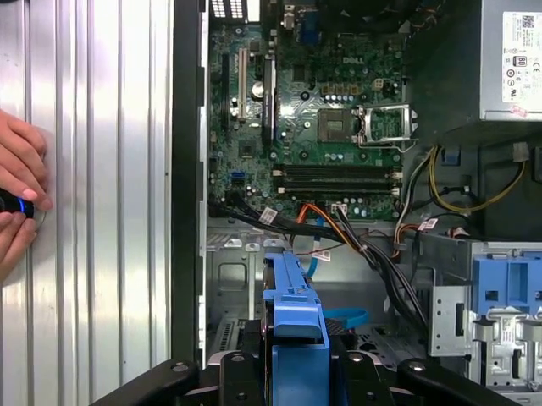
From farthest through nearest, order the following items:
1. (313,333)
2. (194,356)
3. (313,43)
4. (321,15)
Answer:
(313,43) → (321,15) → (194,356) → (313,333)

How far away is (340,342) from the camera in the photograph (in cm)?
12.9

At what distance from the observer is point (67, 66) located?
43.5 centimetres

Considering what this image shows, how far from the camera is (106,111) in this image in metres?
0.438

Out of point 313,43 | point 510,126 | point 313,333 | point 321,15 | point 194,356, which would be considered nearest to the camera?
point 313,333

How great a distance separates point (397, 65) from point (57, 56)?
0.442m

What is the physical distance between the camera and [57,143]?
0.436m

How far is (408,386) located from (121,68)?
47.3 centimetres

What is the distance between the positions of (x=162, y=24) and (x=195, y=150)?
0.893ft

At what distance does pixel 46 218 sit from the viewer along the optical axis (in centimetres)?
43.7

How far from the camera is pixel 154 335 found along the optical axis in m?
0.442

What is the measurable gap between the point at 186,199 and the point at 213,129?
17.9cm

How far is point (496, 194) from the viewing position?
1.329 ft

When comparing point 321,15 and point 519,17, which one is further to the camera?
point 321,15

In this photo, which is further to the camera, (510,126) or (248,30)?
(248,30)

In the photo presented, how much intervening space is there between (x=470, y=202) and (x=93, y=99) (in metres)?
0.513

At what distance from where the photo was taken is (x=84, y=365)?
0.440 meters

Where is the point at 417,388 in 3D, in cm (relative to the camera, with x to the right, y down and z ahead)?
(4.7, 5.7, 10.5)

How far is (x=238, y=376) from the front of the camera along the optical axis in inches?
3.86

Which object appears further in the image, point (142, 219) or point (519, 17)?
point (142, 219)

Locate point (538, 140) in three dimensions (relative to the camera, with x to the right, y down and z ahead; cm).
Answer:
(26.8, -6.6, 33.1)

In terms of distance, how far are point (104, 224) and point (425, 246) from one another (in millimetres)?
393

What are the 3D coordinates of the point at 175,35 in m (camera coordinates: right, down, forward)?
(-0.074, -0.135, 0.263)
